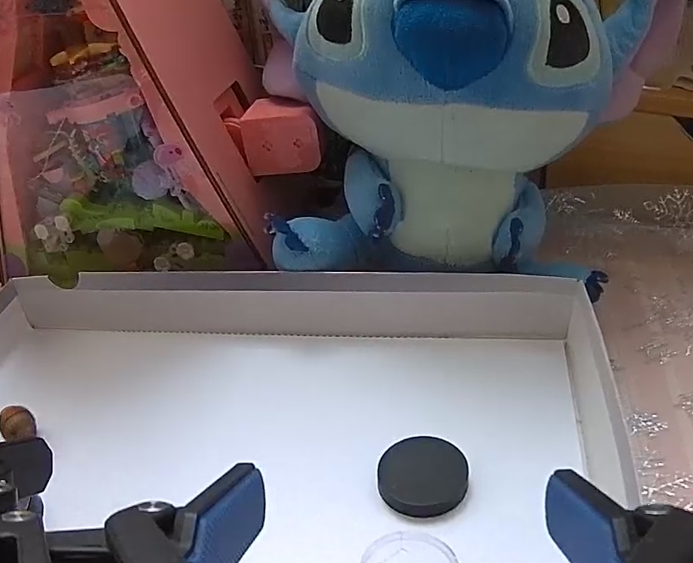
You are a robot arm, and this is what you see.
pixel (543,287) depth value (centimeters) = 26.2
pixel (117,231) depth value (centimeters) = 32.1
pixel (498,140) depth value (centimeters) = 25.4
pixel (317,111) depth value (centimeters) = 29.2
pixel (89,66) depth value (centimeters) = 28.3
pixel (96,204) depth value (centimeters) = 31.9
